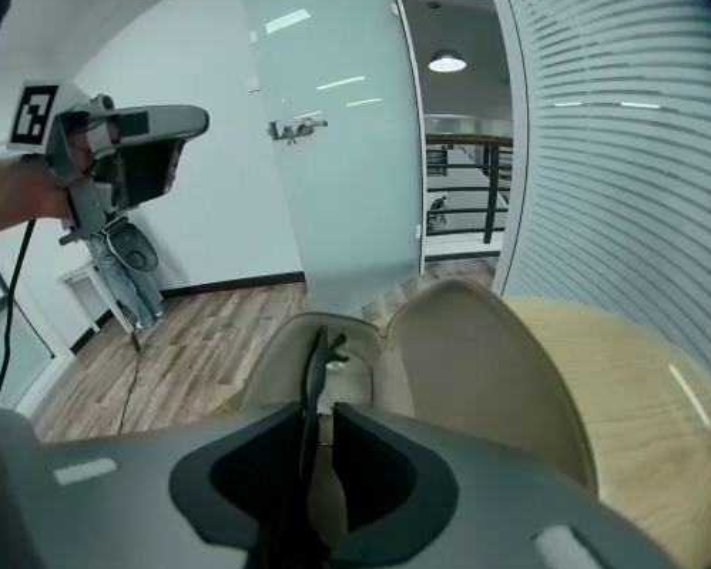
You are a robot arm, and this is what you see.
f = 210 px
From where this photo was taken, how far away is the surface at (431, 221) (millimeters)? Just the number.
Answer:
1819
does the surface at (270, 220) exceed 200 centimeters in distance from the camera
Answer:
nope
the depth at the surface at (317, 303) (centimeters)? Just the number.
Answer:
115.0
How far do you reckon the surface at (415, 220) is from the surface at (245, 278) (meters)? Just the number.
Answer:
1.427
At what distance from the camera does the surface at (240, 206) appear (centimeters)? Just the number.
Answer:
137.8
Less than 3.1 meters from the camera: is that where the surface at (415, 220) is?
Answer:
yep
